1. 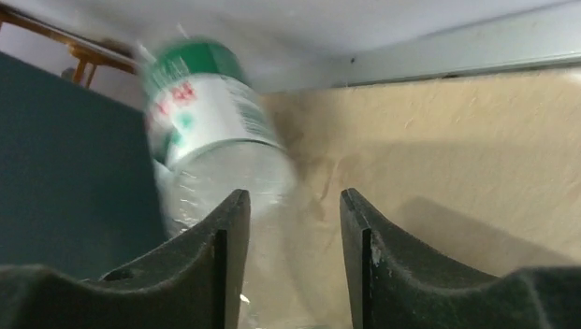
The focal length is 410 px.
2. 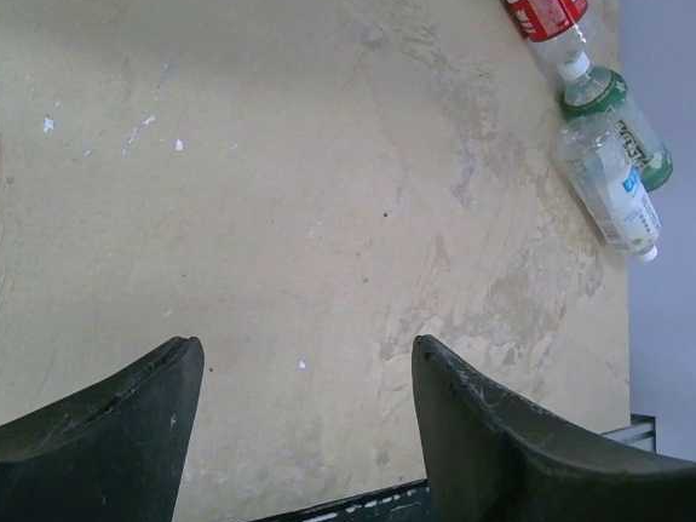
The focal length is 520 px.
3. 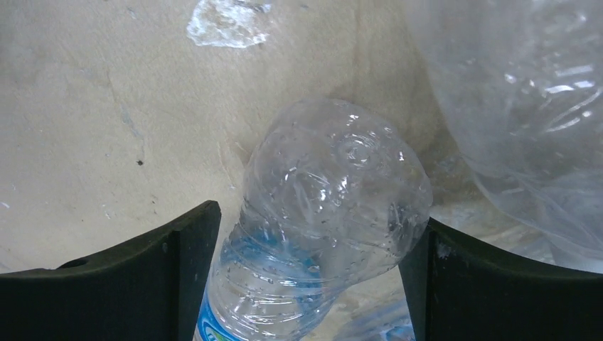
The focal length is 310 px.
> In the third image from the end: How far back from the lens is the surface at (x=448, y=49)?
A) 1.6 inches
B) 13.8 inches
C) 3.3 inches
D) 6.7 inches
D
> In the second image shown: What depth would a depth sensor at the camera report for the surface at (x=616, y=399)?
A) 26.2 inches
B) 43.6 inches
A
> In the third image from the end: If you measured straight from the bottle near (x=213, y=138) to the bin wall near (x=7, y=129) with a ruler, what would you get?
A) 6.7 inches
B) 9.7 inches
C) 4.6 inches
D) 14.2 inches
A
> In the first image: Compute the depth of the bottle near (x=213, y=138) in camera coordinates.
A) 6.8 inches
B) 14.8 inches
A
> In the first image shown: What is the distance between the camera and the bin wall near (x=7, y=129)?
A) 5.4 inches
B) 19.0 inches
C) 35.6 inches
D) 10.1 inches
D
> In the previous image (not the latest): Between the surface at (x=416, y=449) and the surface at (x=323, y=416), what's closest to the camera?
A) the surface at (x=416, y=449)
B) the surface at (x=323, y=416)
B
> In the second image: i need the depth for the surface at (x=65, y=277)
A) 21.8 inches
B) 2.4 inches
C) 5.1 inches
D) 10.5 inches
D
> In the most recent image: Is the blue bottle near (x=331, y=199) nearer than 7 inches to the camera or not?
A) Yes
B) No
A
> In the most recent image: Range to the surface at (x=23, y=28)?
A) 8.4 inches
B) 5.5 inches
B
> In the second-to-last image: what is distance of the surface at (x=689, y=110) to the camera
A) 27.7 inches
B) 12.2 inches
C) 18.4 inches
A
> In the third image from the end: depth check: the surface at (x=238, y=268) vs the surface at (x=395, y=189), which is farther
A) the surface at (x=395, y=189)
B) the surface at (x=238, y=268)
A
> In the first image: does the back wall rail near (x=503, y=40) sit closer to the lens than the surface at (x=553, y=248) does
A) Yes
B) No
B
